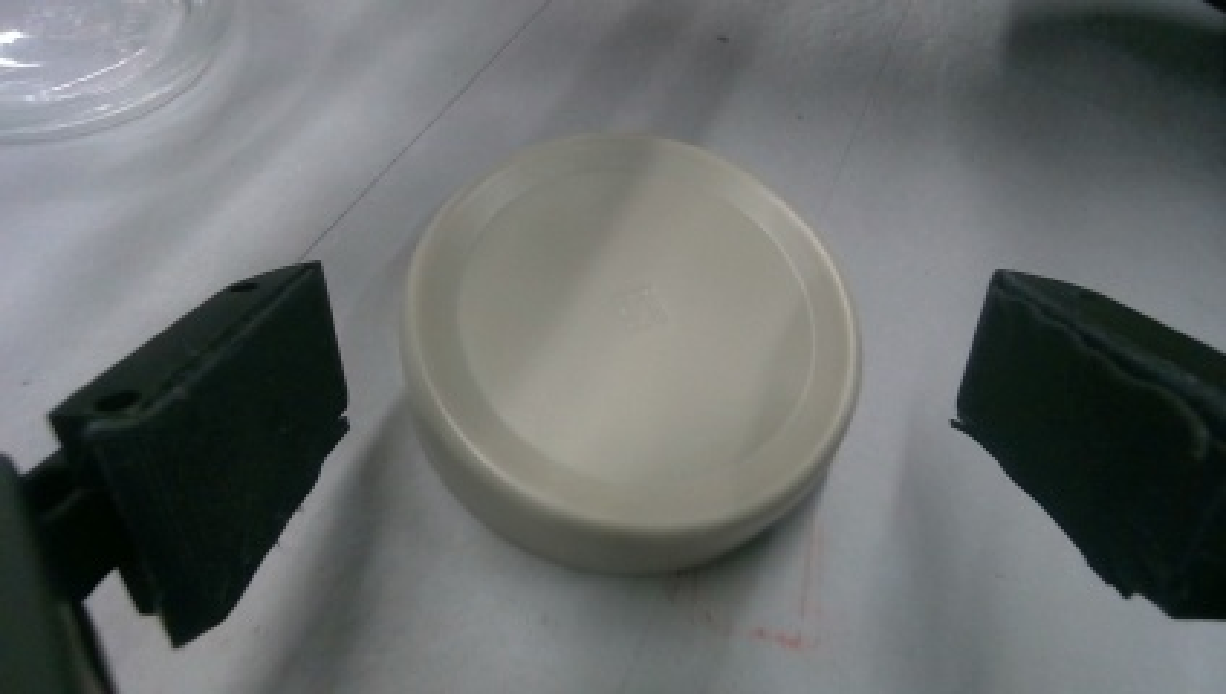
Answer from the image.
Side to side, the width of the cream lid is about eight centimetres.
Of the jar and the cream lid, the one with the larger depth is the jar.
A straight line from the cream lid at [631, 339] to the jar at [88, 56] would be fourteen centimetres long.
